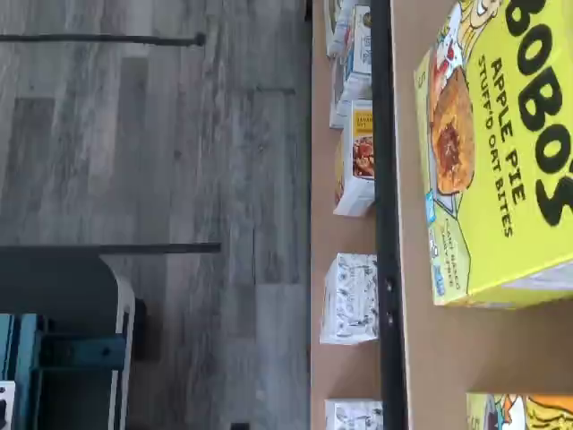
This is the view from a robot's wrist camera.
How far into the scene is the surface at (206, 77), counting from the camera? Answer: ~112.9 centimetres.
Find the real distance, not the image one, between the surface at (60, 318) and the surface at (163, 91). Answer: ~48.9 centimetres.
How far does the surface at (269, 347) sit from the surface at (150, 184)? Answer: ~39.4 centimetres.
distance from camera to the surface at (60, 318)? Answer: ~99.6 centimetres.
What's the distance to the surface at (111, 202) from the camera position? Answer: ~105.2 centimetres.
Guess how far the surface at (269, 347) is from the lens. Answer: ~99.0 centimetres.
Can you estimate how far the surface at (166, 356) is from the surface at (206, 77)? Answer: ~56.6 centimetres.
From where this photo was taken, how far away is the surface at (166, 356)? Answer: ~98.9 centimetres.
